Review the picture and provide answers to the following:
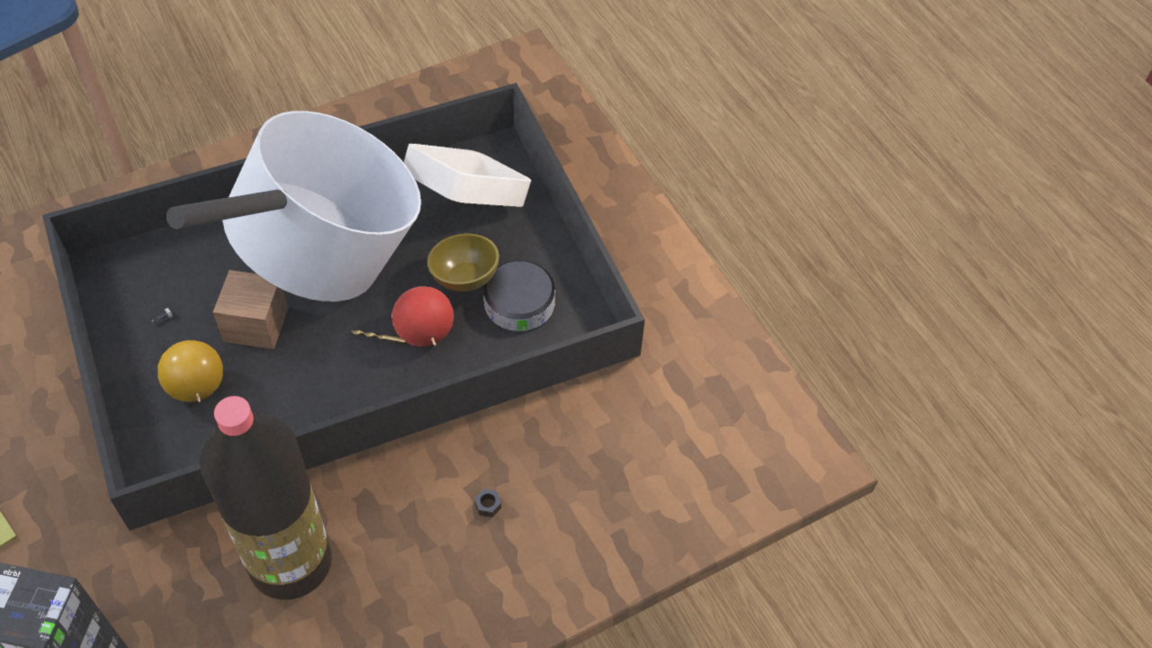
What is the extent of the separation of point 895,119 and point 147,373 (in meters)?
1.698

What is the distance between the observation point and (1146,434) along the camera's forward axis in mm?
2203

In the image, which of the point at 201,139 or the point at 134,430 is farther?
the point at 201,139

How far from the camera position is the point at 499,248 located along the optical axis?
157.5 cm

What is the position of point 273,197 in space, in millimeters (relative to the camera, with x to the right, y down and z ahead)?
(-321, -134, 1344)

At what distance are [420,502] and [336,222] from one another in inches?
15.24

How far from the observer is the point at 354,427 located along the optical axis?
1.367 metres

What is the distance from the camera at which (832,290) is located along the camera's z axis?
235.9 cm

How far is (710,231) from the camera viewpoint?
2.430 m

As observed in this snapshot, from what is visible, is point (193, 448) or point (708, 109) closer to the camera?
point (193, 448)

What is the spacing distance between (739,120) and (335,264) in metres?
1.373

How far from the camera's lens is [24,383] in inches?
57.11

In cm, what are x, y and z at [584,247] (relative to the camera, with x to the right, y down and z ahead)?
(1.0, -9.4, 155.0)

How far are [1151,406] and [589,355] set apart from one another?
1.278 meters

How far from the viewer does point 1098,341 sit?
2.311m

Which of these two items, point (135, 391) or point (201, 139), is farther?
point (201, 139)

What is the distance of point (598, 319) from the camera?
59.83 inches
